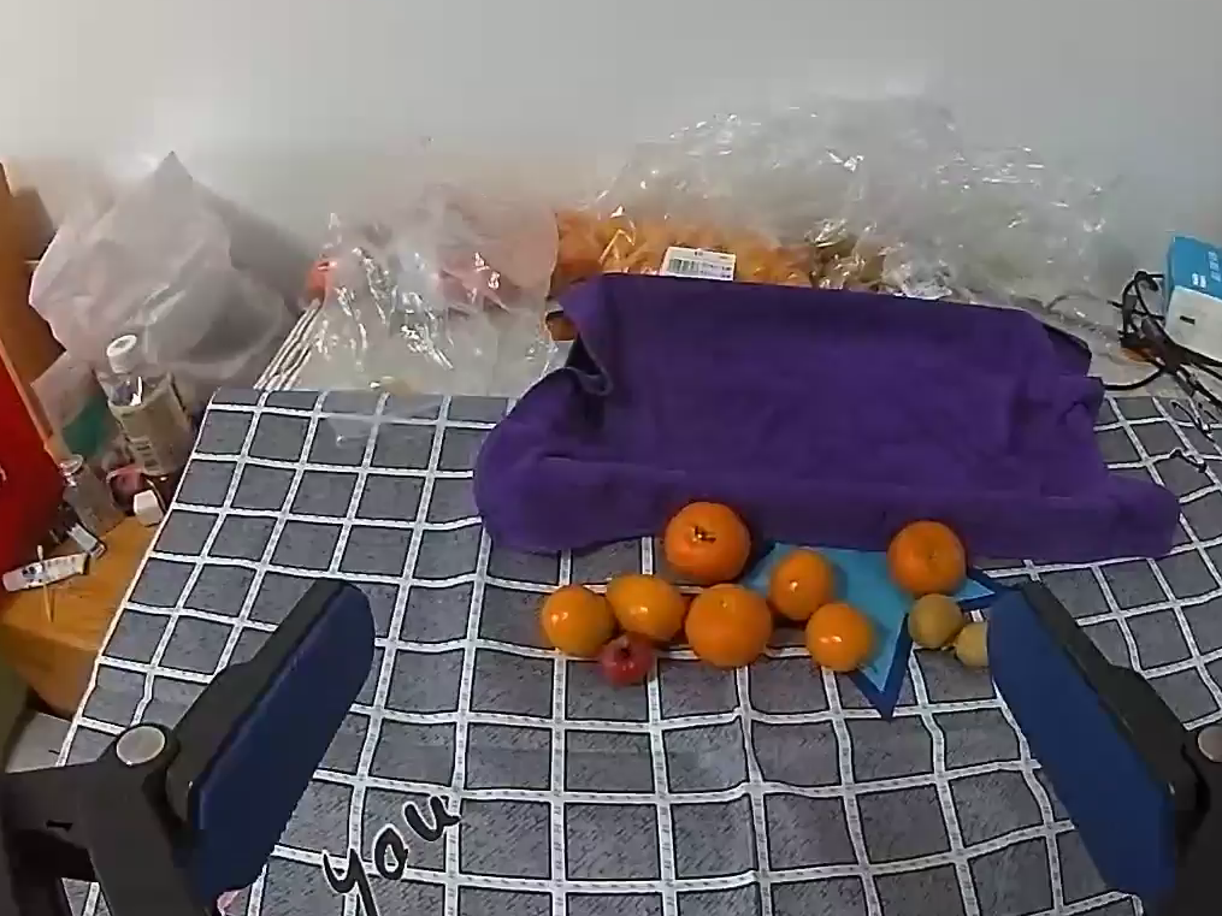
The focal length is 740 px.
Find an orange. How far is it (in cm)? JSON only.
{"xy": [730, 622], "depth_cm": 31.4}
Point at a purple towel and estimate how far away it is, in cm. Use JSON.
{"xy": [816, 411], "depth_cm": 47.1}
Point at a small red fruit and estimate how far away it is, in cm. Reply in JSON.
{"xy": [630, 655], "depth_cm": 31.4}
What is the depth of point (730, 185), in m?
0.595
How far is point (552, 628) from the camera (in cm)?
31.5
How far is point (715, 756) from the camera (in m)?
0.284
